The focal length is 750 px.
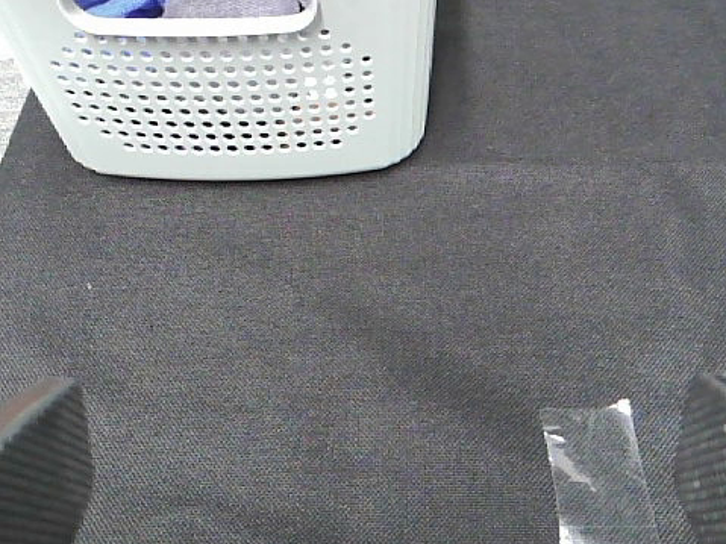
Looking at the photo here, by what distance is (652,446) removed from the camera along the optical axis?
1.196 feet

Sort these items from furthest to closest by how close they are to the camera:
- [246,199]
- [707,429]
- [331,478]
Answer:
1. [246,199]
2. [331,478]
3. [707,429]

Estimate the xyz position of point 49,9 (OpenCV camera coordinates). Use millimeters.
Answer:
(-149, -125, 358)

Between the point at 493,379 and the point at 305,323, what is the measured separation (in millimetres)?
105

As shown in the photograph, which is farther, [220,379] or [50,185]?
[50,185]

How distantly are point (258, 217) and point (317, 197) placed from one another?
0.125ft

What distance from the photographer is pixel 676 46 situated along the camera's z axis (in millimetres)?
526

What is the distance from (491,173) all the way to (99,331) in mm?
248

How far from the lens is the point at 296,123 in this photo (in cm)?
42.1

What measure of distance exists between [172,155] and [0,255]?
4.45 inches

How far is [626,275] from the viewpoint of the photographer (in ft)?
1.38

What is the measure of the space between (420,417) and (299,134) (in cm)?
17.4

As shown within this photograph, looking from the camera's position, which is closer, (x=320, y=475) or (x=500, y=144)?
(x=320, y=475)

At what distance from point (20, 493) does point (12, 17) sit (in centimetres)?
32.8

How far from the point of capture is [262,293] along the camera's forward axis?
1.388ft

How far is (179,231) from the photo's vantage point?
44.9 cm

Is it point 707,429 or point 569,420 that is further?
point 569,420

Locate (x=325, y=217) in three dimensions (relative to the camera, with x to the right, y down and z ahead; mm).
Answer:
(-23, -33, 451)

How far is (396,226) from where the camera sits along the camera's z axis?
44.6 centimetres

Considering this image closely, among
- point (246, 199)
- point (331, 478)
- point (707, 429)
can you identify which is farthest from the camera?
point (246, 199)

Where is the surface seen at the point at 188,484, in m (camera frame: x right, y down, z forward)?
(-0.082, 0.100, 0.364)

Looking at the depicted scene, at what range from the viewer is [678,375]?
0.39m

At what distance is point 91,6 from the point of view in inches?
14.45
